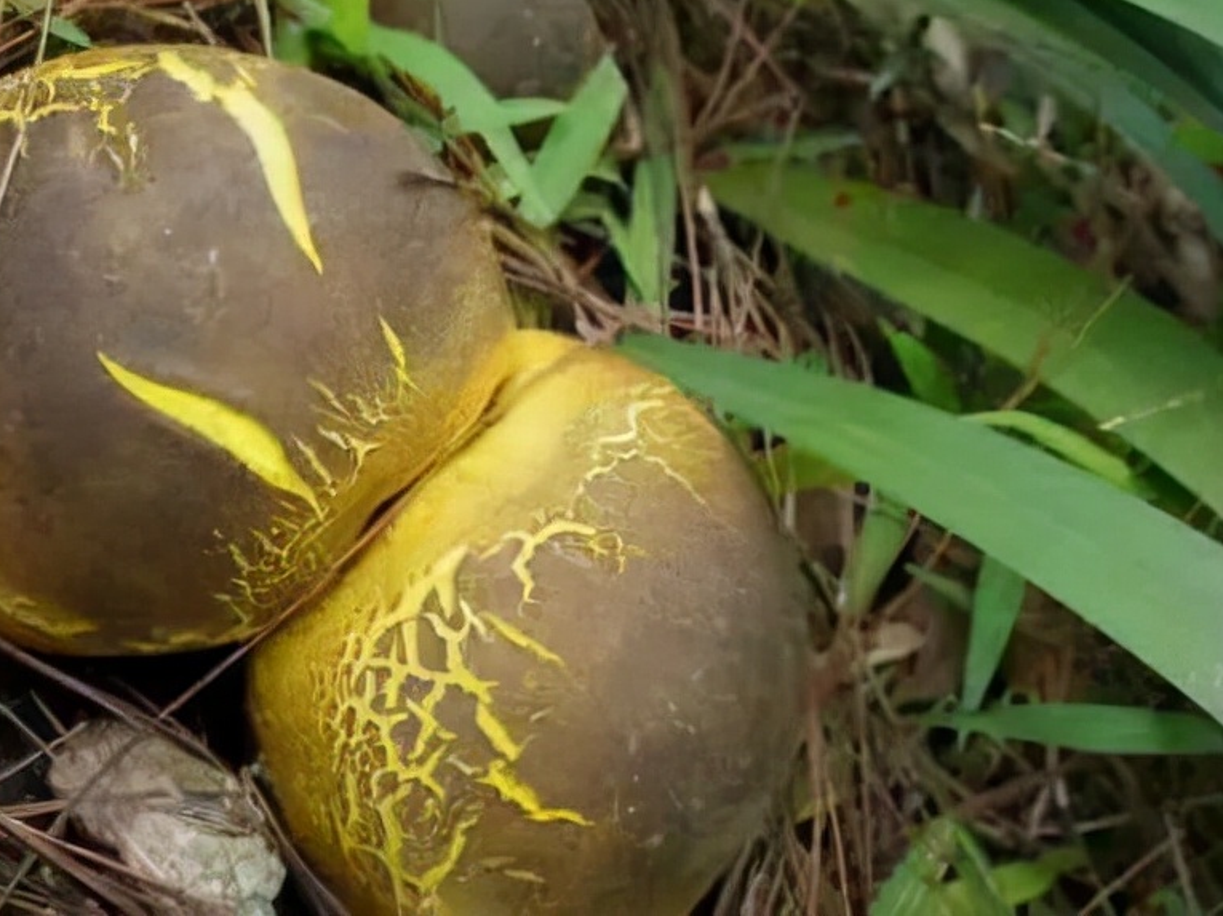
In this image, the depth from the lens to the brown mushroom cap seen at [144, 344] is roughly 0.278 m.
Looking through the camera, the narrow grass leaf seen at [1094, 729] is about 0.354 m away.
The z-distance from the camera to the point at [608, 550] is 0.294 m.
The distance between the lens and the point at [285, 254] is 0.285 m.
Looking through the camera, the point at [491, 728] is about 0.286 m away.
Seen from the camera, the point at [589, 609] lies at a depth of 0.290 m.
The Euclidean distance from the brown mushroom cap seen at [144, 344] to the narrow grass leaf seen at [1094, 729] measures 0.178 m.
